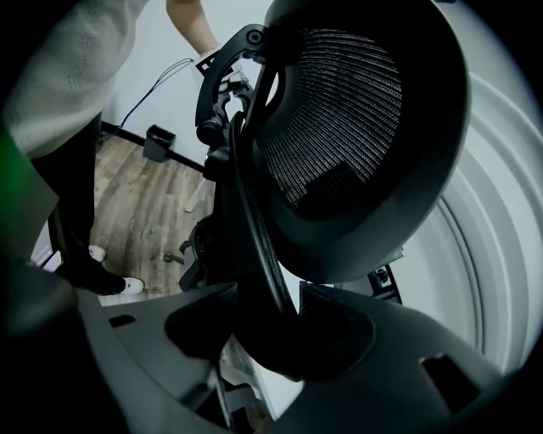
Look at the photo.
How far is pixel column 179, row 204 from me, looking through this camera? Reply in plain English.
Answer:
Pixel column 179, row 204 sits about 103.1 cm away.
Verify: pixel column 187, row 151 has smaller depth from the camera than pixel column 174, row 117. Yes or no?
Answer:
no
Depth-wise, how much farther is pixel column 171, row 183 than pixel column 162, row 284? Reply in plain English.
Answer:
Just about 38.9 cm.
